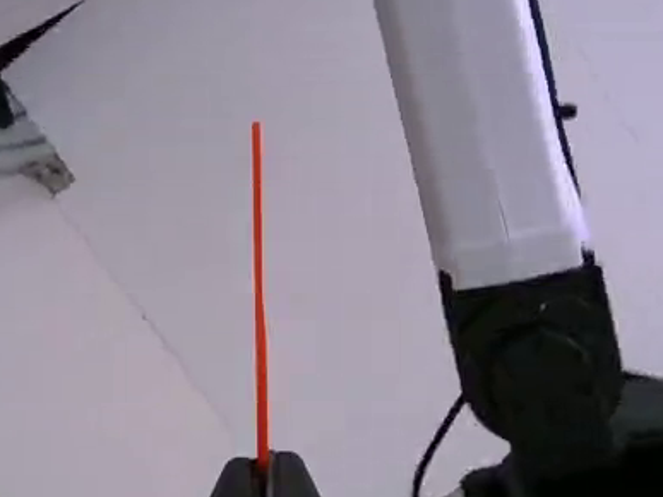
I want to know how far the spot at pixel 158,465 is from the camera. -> around 69.1 cm
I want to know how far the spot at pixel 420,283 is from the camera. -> around 83.3 cm
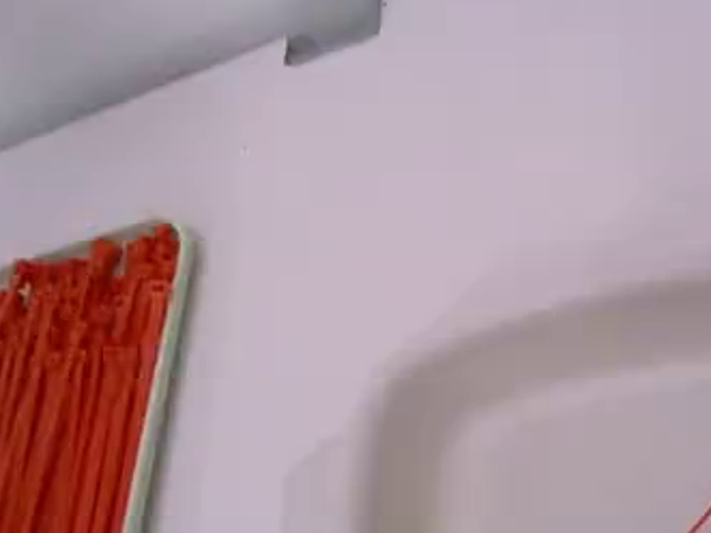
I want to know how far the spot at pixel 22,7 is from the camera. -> around 56.6 cm
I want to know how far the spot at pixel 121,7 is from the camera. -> around 55.9 cm
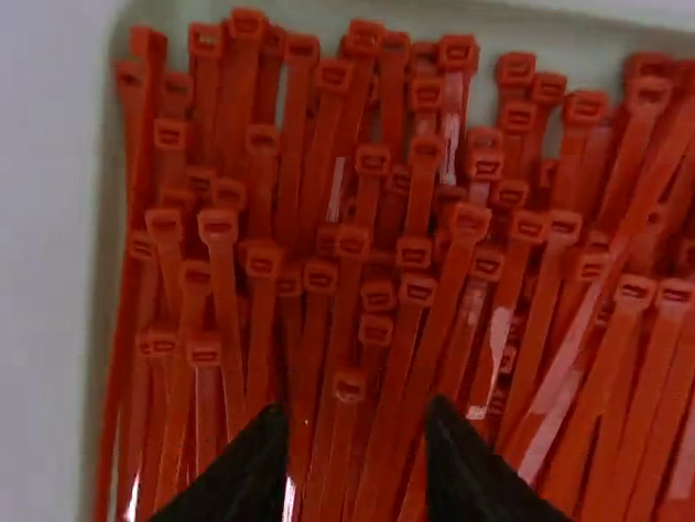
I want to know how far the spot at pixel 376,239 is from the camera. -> around 12.0 cm
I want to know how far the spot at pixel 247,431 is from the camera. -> around 7.7 cm
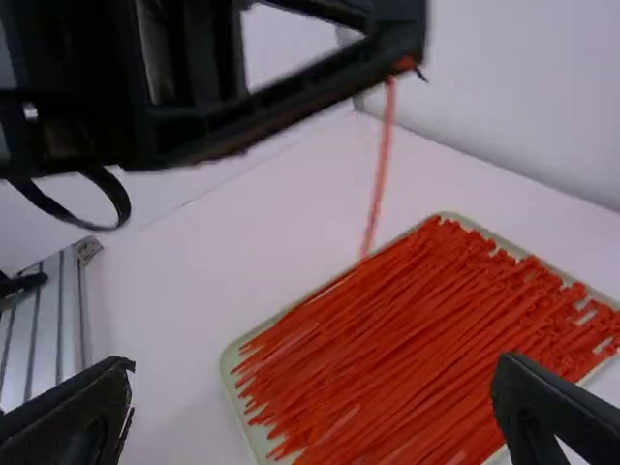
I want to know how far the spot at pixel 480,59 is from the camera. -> around 55.1 cm
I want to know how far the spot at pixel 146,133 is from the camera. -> around 9.8 cm
